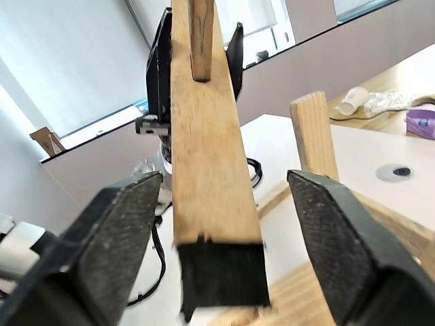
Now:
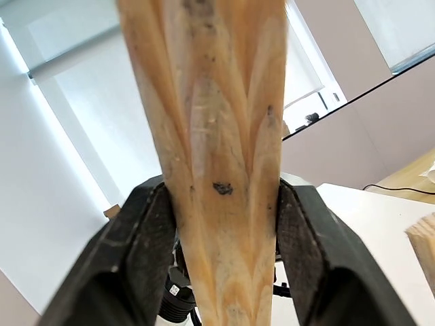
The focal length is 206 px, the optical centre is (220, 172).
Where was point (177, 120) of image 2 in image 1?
out of view
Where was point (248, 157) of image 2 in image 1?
moved
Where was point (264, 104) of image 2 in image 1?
moved
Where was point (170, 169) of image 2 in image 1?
moved
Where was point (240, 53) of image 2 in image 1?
out of view
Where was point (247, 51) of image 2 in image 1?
out of view
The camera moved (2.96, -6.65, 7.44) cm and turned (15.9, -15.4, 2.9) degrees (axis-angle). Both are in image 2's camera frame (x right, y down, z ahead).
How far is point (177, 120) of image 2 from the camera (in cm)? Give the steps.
Same point in image 1: out of view, so can't triangulate
Depth ≈ 6.3 cm
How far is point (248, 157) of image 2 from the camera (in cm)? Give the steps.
Same point in image 1: it moved, so can't triangulate
Depth ≈ 6.7 cm
